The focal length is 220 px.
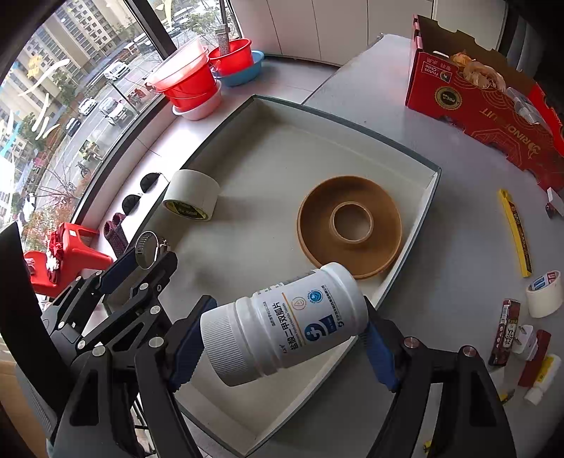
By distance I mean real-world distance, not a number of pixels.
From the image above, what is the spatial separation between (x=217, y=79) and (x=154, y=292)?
1.394m

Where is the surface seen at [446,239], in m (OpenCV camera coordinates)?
(0.145, -0.002, 0.155)

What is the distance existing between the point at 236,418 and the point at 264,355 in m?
0.138

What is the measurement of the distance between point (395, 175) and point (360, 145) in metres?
0.043

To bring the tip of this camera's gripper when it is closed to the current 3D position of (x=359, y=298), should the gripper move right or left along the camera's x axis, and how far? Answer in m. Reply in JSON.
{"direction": "right", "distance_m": 0.030}

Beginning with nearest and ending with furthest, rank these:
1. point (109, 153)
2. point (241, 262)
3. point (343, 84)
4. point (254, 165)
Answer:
point (241, 262)
point (254, 165)
point (343, 84)
point (109, 153)

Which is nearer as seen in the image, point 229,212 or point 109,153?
point 229,212

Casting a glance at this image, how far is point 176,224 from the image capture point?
0.657ft

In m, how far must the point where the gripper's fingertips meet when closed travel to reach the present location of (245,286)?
0.055

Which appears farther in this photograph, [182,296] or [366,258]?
[182,296]

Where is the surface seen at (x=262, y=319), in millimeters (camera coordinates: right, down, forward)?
(-9, 30, 80)

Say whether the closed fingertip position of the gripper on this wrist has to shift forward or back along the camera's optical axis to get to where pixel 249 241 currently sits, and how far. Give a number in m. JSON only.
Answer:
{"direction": "forward", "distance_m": 0.054}

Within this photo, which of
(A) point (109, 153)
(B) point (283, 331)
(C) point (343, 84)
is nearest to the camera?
(B) point (283, 331)

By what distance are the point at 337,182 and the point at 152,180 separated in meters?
0.795

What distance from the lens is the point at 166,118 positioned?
3.512 ft

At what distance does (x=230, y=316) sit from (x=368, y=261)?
0.108 metres

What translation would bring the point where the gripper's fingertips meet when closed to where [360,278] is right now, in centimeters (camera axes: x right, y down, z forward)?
(5.3, -1.0, 1.7)

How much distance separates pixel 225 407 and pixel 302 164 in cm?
23.8

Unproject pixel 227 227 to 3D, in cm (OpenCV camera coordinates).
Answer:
(-5.1, -1.2, 19.1)

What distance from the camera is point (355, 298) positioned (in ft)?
0.278

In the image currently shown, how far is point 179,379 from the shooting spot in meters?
0.062

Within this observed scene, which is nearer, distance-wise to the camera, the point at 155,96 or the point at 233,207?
the point at 233,207

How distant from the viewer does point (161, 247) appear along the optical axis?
0.163 m

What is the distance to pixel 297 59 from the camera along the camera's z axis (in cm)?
106.2

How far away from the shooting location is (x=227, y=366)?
74 mm

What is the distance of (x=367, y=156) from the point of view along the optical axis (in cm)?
18.7

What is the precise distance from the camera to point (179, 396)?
156 millimetres
